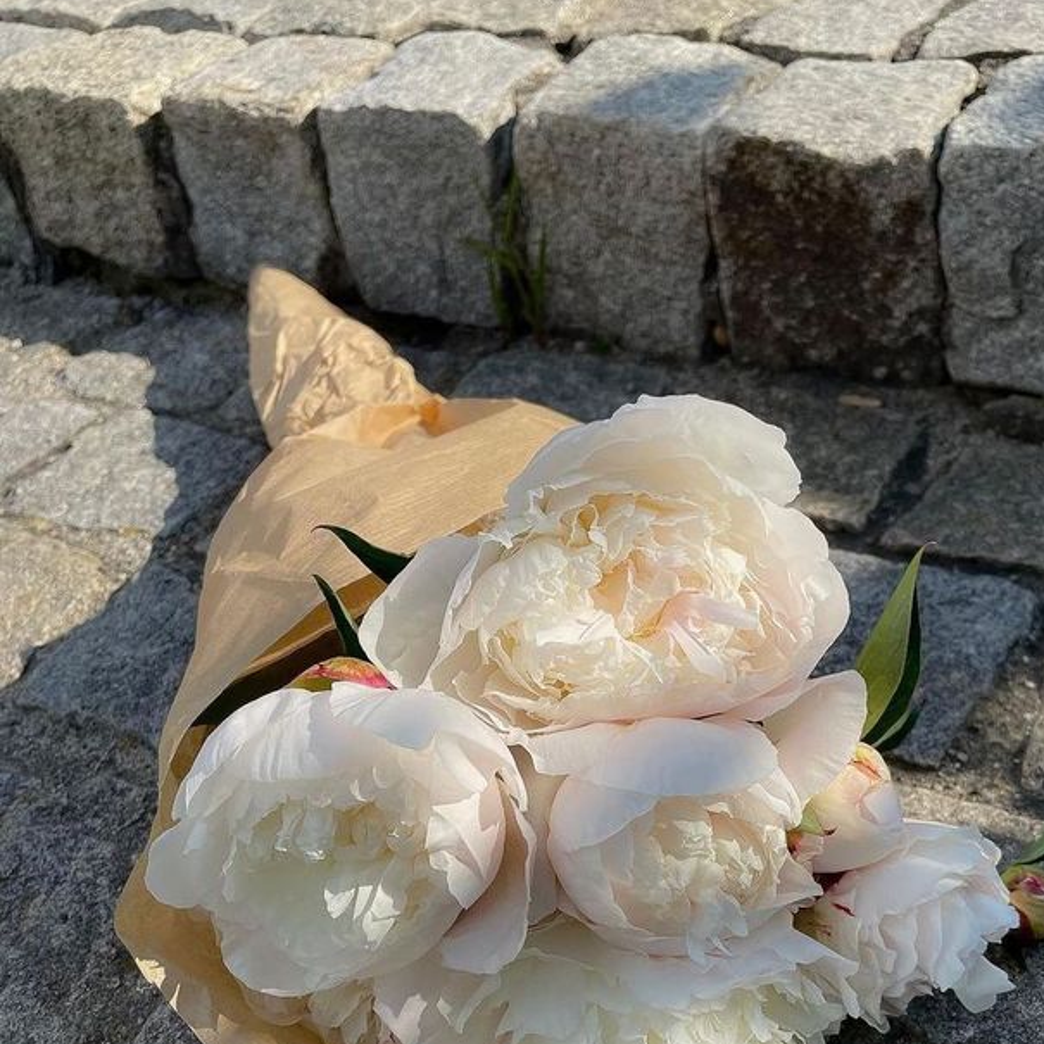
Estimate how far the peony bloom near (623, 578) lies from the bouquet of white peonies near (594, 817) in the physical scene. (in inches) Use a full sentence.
The distance separating the bouquet of white peonies near (594, 817) and the peony bloom near (623, 578) is roughly 3.1in.
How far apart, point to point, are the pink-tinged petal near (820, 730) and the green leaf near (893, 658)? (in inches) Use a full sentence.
Going straight from the pink-tinged petal near (820, 730) to the green leaf near (893, 658) covers 4.2in.
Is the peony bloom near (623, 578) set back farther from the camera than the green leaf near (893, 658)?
No
